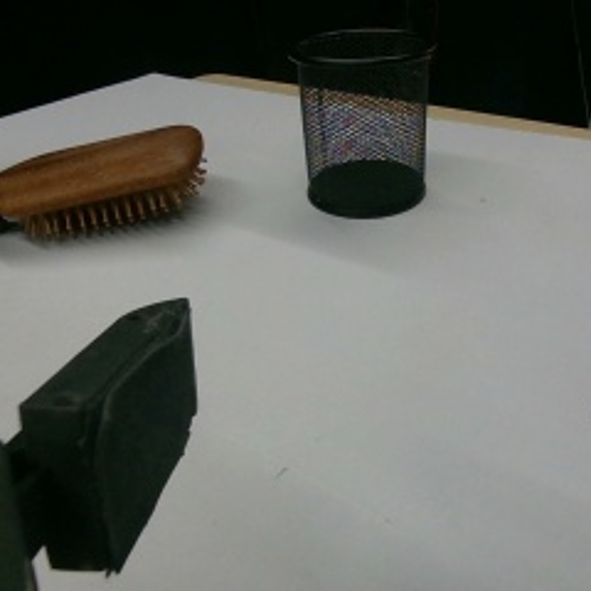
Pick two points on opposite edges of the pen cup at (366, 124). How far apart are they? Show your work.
True span: about 7.4 cm
Edges: (304, 124), (424, 124)
Apparent span = 424 - 304 = 120 px
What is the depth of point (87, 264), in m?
0.318
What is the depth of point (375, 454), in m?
0.200
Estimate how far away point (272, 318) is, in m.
0.270
